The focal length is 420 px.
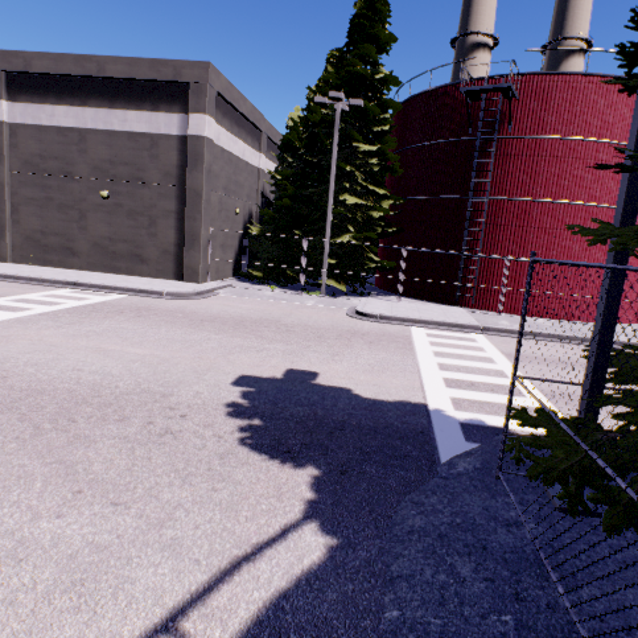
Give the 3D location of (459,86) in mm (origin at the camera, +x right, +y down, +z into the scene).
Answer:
(7711, -12756, 22263)

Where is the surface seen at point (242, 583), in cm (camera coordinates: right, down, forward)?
(-69, 243, 405)

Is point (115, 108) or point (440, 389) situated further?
point (115, 108)

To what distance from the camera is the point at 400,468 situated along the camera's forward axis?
20.3 feet

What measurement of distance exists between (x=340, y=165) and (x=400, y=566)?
21.2 m

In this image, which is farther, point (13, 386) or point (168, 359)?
point (168, 359)

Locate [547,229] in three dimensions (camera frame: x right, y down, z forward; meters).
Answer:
(11.88, -4.68, 20.99)

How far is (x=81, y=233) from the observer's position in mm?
23680

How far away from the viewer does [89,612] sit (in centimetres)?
370

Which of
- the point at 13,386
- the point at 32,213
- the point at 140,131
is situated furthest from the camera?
the point at 32,213

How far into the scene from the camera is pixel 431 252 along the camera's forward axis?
2432 cm

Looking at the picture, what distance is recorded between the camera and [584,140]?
19953 millimetres

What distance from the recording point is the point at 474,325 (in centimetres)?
1706

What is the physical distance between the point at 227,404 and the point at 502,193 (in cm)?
1943

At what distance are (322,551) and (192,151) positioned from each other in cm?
2131

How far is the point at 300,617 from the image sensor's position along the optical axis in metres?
3.71

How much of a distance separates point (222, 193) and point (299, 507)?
22342 mm

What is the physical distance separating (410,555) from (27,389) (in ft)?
24.3

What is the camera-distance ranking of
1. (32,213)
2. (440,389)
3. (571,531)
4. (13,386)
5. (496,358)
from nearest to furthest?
(571,531), (13,386), (440,389), (496,358), (32,213)

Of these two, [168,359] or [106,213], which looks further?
[106,213]

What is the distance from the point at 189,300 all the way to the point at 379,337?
9009 mm

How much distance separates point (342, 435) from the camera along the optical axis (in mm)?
7122

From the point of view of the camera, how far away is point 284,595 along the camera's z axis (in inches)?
155
